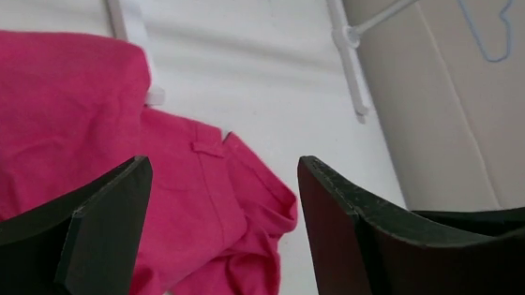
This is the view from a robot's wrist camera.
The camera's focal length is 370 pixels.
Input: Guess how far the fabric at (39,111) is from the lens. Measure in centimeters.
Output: Its depth is about 23.9 cm.
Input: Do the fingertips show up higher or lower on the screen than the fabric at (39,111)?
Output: In the picture, the fingertips appear lower than the fabric at (39,111).
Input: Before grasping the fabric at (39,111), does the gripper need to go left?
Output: Yes.
